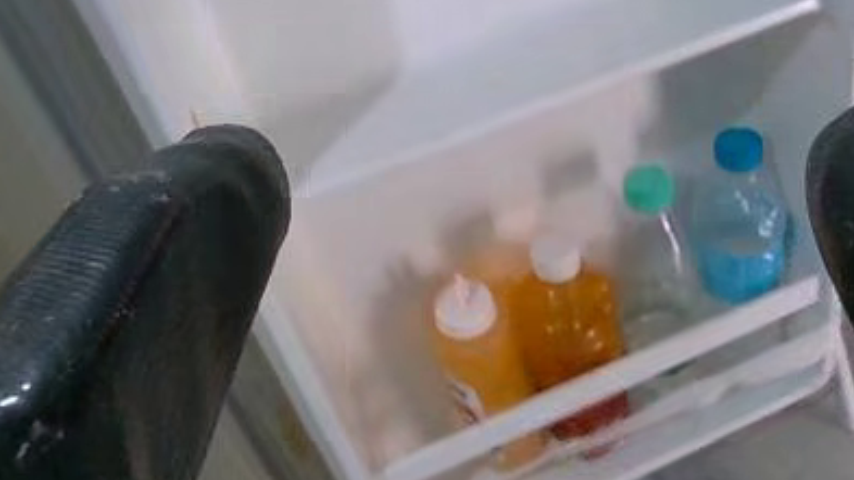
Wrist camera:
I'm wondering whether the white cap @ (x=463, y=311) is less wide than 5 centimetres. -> Yep
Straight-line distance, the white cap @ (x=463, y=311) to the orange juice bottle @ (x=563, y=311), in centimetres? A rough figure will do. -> 7
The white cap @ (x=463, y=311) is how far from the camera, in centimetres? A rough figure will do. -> 57
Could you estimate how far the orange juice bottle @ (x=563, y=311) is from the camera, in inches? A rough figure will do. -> 23
